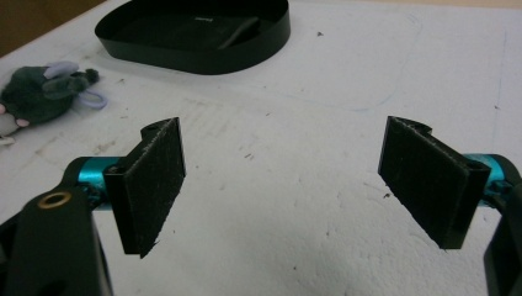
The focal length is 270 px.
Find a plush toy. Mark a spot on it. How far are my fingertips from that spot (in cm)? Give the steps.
Where the fingertips would meet: pixel (281, 163), depth ~ 11.2 cm
Plush toy: pixel (42, 89), depth ~ 26.2 cm
Ahead = object depth - fingertip depth = 26.2 - 11.2 = 15.0 cm
Right of the fingertips ~ -22.4 cm
Down from the fingertips ~ -6.4 cm
Distance = sqrt(ahead**2 + right**2 + down**2) = sqrt(15.0**2 + (-22.4)**2 + (-6.4)**2) = 27.7 cm
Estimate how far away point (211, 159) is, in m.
0.215
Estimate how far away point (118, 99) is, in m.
0.300
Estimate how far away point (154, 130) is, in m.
0.095
